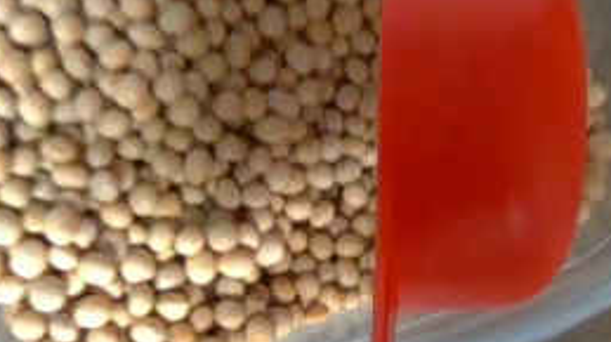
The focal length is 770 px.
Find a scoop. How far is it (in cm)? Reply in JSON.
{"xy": [480, 53], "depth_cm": 10.3}
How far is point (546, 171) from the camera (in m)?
0.103
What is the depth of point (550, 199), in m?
0.105
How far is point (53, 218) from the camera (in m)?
0.150
